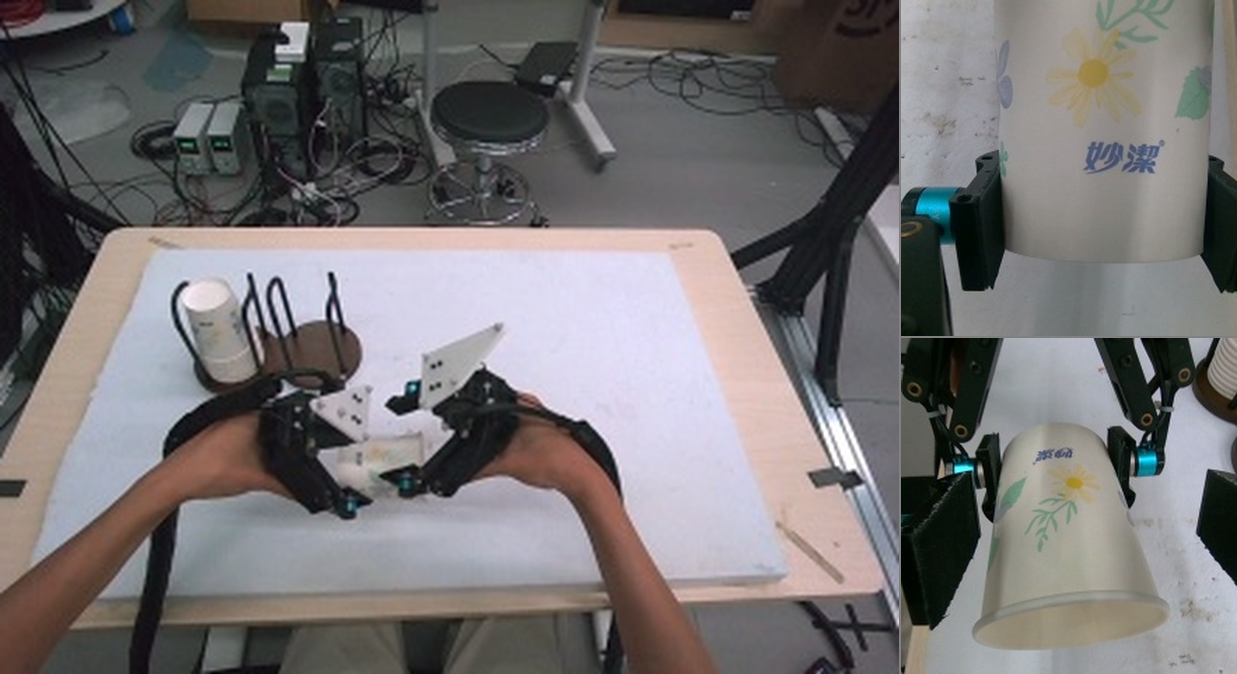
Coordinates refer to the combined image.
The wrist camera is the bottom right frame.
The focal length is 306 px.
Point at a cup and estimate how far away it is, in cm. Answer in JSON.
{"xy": [1069, 548], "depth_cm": 9.1}
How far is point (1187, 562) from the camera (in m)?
0.220
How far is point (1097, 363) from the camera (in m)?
0.337
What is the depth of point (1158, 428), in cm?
14.0
